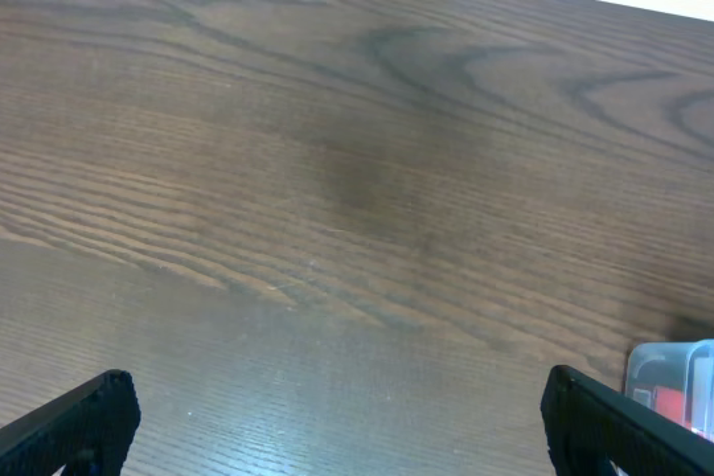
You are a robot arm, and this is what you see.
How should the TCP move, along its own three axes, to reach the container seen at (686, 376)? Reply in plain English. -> Shift 249 millimetres to the right, 144 millimetres down and 153 millimetres forward.
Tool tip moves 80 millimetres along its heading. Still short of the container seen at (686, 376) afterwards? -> yes
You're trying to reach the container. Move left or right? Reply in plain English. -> Should be right.
